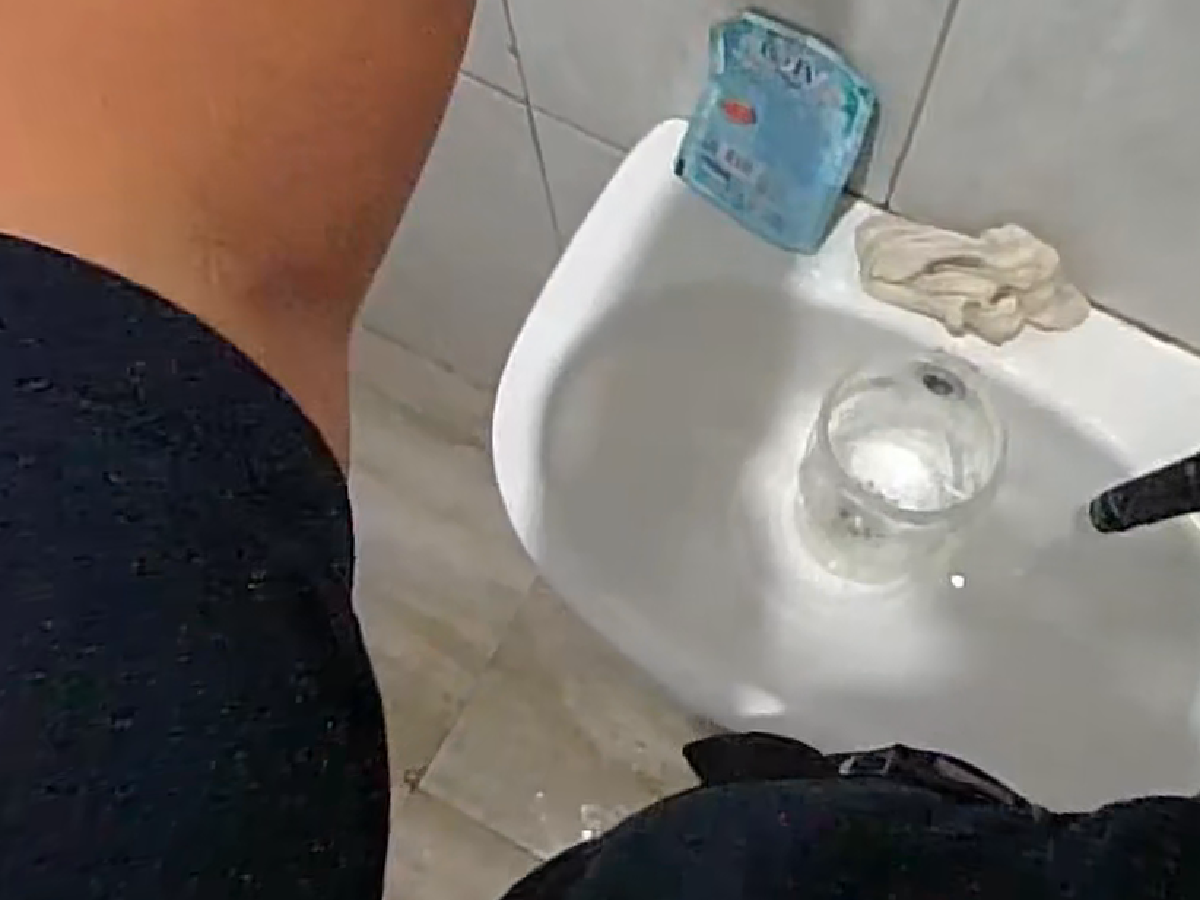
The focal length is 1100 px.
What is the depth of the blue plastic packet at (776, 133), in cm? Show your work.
Opposite edges: (816, 34), (730, 217)
Actual size ~ 10.7 cm
Apparent size = sqrt((816 - 730)**2 + (217 - 34)**2) = 202 px
Depth = focal length * actual size / apparent size = 1100 * 10.7 / 202 = 58.3 cm
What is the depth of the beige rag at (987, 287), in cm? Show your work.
Opposite edges: (859, 277), (1087, 300)
Actual size ~ 12.2 cm
Apparent size = sqrt((1087 - 859)**2 + (300 - 277)**2) = 229 px
Depth = focal length * actual size / apparent size = 1100 * 12.2 / 229 = 58.6 cm
